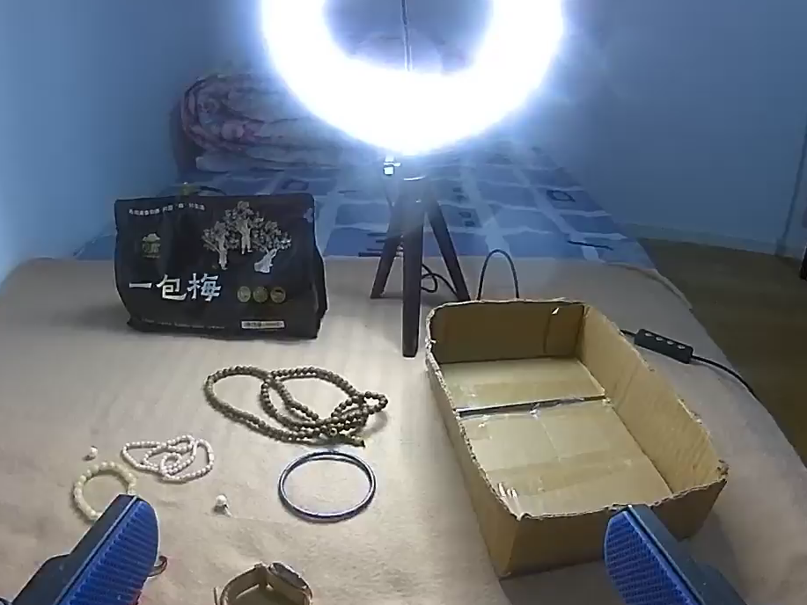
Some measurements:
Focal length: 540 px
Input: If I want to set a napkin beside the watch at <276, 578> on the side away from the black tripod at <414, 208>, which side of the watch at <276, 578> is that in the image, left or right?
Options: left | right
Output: left
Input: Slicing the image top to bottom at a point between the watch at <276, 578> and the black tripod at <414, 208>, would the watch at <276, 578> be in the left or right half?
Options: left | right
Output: left
